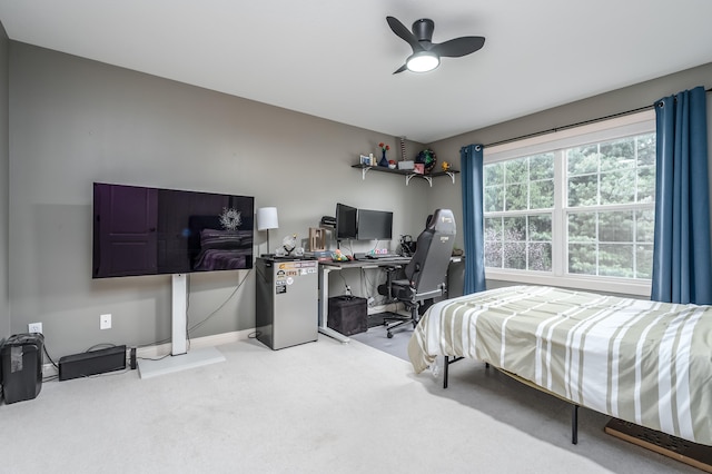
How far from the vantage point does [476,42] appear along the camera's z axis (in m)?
2.11

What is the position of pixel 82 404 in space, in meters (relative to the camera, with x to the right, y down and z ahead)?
(-1.73, 1.06, 2.12)

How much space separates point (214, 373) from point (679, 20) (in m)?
4.05

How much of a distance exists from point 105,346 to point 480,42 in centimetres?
357

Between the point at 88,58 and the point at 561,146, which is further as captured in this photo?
the point at 561,146

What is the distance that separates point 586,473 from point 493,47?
2661 mm

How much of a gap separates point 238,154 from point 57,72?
4.70ft

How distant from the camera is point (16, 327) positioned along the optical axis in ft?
7.97

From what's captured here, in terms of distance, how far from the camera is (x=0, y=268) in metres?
2.24

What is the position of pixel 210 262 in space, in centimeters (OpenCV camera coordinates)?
(-129, 22, 298)

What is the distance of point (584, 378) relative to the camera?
1645 millimetres

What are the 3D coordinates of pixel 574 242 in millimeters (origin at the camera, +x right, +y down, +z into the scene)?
(2349, 54, 3600)

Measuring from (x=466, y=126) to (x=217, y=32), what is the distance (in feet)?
10.1

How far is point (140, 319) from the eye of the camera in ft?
9.43

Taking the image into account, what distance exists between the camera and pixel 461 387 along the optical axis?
7.82ft

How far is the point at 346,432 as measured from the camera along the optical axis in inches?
72.4

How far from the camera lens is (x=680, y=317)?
76.7 inches

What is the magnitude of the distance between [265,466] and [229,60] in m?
2.79

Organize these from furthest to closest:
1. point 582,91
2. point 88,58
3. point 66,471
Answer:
1. point 582,91
2. point 88,58
3. point 66,471

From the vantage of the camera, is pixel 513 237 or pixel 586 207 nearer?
pixel 586 207

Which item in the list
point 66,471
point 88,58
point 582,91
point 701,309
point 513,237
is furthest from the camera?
point 513,237

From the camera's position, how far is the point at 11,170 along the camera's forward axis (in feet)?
7.89

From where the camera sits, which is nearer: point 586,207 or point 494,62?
point 494,62
